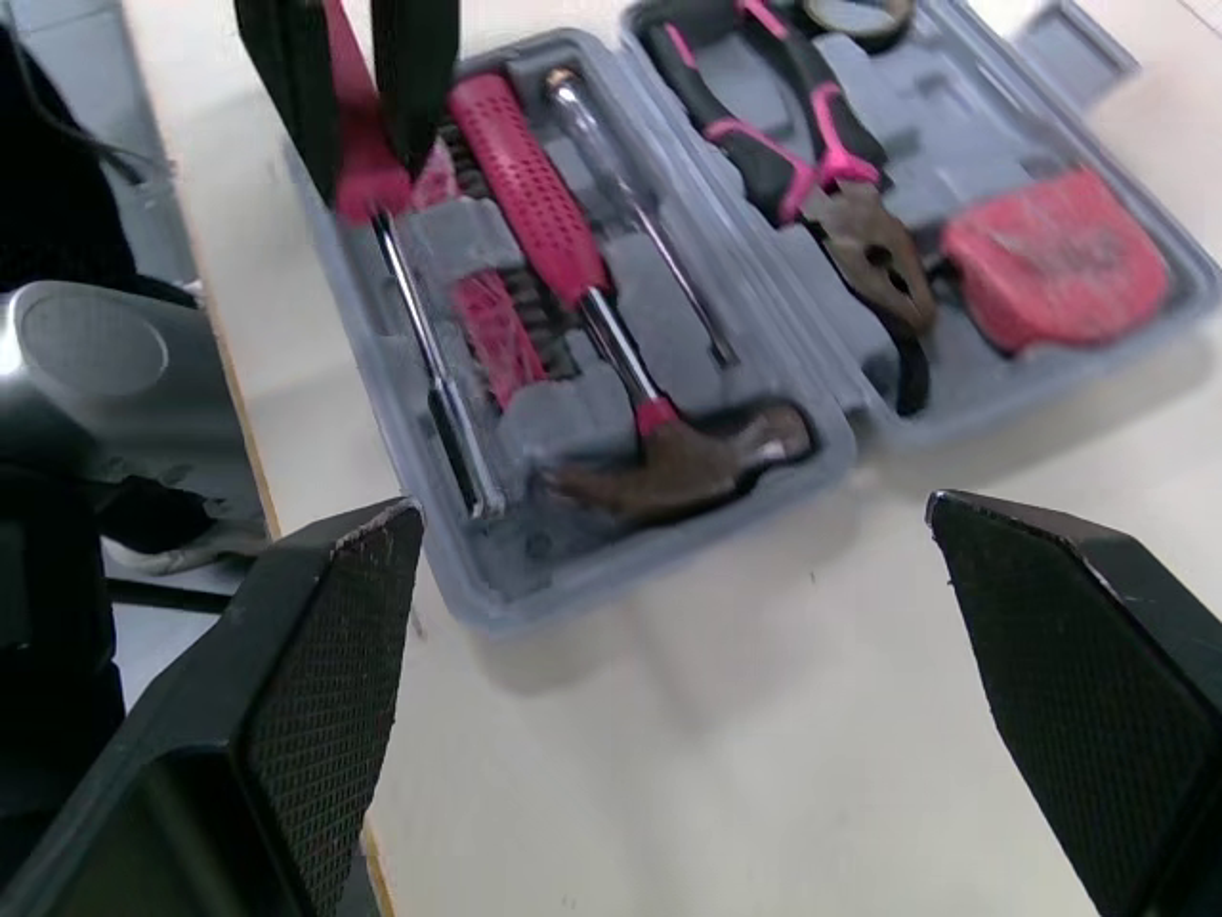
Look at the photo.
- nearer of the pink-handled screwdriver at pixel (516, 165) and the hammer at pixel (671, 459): the hammer
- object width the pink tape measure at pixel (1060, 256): 59 millimetres
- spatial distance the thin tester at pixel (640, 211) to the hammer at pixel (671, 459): 95 millimetres
